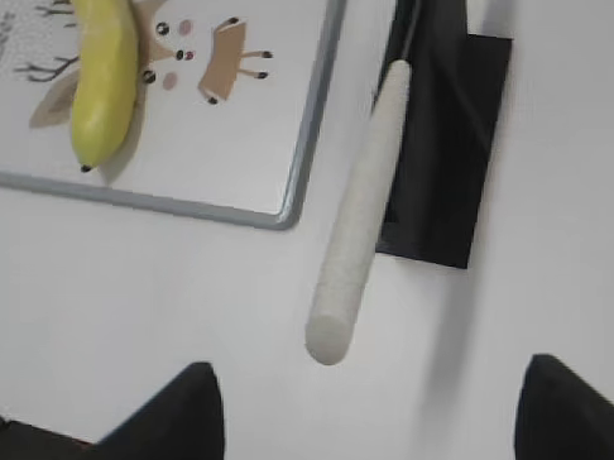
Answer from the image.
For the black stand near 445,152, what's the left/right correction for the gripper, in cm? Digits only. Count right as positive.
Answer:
5.1
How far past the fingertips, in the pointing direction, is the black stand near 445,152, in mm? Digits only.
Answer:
282
